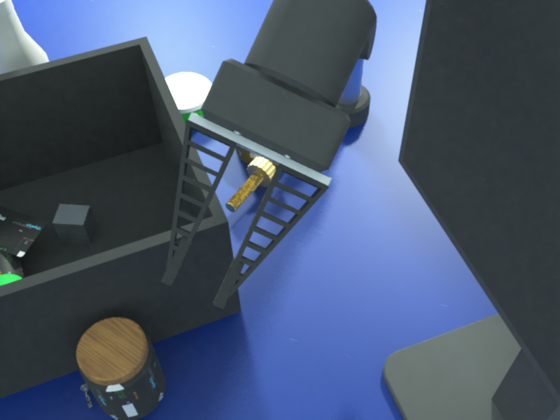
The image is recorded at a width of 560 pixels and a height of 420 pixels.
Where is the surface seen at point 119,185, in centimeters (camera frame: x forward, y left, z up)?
(86.0, 21.1, 3.2)

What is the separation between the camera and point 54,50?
40.94 inches

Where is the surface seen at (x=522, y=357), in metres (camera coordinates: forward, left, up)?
(0.577, -0.213, -0.130)

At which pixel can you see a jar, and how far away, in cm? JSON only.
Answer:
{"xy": [121, 368], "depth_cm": 59.6}

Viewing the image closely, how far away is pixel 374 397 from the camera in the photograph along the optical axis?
67.8cm

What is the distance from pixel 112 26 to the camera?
1075 millimetres

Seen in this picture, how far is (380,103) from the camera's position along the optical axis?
0.947 metres

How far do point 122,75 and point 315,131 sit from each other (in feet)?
1.536

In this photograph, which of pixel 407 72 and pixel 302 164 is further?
pixel 407 72

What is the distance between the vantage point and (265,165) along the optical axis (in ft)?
2.725

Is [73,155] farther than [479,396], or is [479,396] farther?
[73,155]

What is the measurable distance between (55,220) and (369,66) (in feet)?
1.684

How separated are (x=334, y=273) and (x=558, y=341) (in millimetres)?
314

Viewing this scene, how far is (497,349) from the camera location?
0.697 m

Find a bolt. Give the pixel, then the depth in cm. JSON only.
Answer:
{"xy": [257, 178], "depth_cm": 83.3}

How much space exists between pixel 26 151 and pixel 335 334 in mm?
449

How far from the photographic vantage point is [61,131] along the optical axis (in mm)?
826

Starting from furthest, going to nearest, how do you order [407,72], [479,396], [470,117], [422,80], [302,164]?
[407,72] > [479,396] > [422,80] > [470,117] > [302,164]

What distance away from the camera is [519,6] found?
1.386ft
